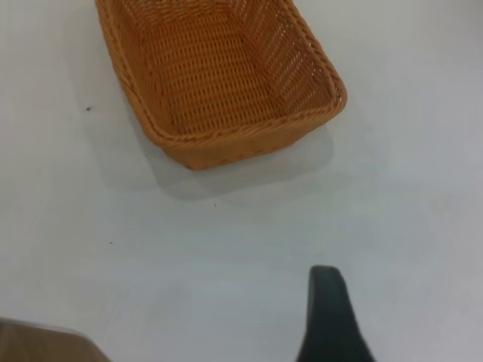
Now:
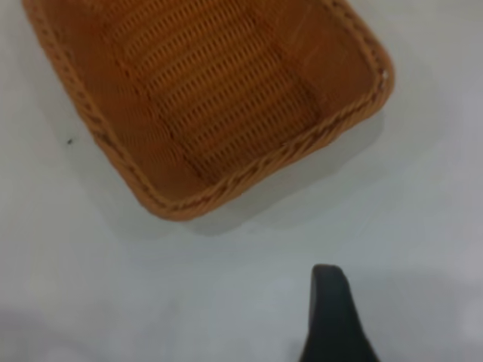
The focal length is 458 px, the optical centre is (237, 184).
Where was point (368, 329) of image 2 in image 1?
[290, 294]
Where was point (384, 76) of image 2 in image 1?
[340, 99]
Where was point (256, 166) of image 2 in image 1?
[237, 129]
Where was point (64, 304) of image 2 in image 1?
[42, 222]
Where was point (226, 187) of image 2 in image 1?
[210, 136]
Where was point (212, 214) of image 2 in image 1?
[187, 185]
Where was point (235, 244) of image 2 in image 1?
[200, 210]
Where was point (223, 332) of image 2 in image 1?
[171, 272]
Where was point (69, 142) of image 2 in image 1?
[88, 109]
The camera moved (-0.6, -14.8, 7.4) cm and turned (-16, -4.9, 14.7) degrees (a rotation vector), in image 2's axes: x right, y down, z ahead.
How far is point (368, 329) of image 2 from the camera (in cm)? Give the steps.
Same point in image 1: (290, 294)
Lens distortion: small
Corrected for the turn = (290, 294) rotated by (16, 4.9, -14.7) degrees = (338, 144)
Shift in y = 144 − 329 = -185 px
Pixels from centre = 144 − 184 = -40 px
Depth = (focal length × move down − pixels from centre × move ahead) / shift = (458 × (-14.8) − (-40) × 7.4) / (-185) = (-6778.4 − (-296)) / (-185) = -6482.4 / (-185) = 35.0 cm
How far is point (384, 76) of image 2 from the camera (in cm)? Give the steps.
Same point in image 1: (340, 99)
Lens distortion: small
Corrected for the turn = (340, 99) rotated by (16, 4.9, -14.7) degrees = (349, -80)
Shift in y = -80 − 76 = -156 px
Pixels from centre = -80 − 184 = -264 px
Depth = (focal length × move down − pixels from centre × move ahead) / shift = (458 × (-14.8) − (-264) × 7.4) / (-156) = (-6778.4 − (-1953.6)) / (-156) = -4824.8 / (-156) = 30.9 cm
